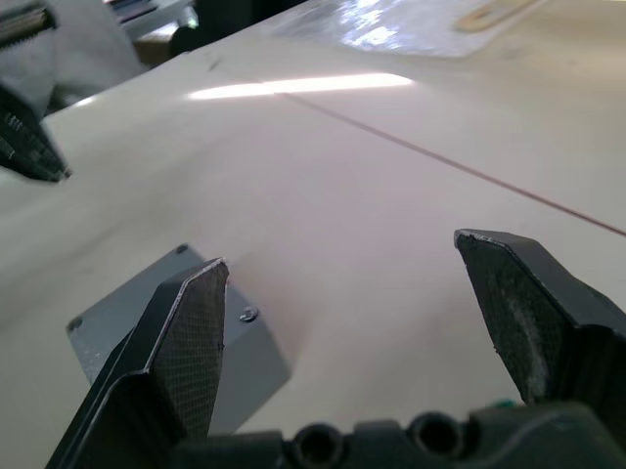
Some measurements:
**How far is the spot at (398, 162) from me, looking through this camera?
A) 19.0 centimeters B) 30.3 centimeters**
B) 30.3 centimeters

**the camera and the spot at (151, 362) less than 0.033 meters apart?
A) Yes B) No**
B) No

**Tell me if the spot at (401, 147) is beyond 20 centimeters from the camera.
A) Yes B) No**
A) Yes

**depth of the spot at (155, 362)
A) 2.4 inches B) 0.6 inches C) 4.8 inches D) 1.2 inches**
A) 2.4 inches

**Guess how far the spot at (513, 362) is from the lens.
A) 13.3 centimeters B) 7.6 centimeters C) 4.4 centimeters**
B) 7.6 centimeters

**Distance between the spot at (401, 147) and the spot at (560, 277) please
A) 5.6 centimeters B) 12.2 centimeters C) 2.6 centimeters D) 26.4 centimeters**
D) 26.4 centimeters

